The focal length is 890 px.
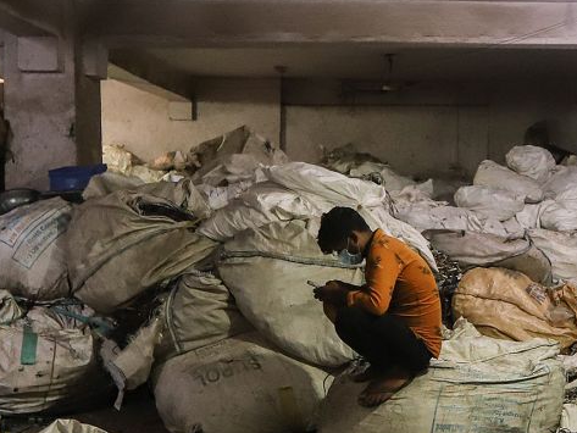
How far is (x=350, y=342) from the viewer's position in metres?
3.48

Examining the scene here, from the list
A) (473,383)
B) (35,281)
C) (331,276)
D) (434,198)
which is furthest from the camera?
(434,198)

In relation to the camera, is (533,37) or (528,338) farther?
(533,37)

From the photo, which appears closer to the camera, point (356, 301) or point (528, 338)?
point (356, 301)

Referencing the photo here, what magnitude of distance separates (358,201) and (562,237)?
191 cm

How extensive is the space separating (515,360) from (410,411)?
52cm

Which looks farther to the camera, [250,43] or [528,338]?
[250,43]

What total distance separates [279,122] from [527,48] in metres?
4.94

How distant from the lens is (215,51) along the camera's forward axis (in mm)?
8755

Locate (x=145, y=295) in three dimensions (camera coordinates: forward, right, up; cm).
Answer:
(471, -72, -41)

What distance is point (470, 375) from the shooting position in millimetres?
3251

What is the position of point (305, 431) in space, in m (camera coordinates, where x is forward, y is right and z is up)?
(4.08, 0.08, -0.99)

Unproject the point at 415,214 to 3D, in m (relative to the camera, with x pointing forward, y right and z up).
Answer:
(5.97, 0.85, 0.02)

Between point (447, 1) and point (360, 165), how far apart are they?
3096mm

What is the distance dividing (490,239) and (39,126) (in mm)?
3157

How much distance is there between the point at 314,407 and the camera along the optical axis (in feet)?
13.1

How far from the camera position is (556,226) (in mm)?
6234

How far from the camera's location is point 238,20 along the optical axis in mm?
6332

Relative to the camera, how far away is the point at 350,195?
4804mm

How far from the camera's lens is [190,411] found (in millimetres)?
3974

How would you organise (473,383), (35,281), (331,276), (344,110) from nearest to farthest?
(473,383), (331,276), (35,281), (344,110)

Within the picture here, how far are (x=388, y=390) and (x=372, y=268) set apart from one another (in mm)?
472

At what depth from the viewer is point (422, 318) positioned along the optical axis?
3.47 m
